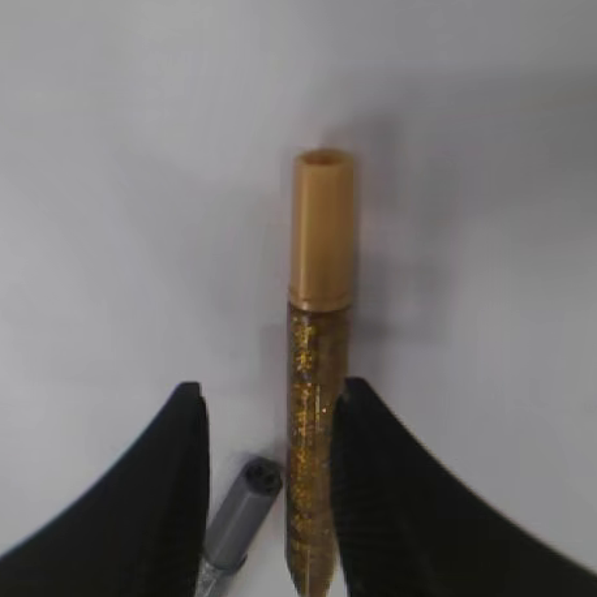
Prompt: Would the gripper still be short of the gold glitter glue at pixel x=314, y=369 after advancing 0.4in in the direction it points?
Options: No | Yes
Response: Yes

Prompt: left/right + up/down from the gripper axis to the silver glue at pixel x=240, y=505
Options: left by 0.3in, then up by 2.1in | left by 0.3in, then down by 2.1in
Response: left by 0.3in, then down by 2.1in

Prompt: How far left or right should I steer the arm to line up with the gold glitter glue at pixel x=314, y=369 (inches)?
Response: Right by 0.4in.

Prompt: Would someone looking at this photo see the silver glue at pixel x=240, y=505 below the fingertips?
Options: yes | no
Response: yes

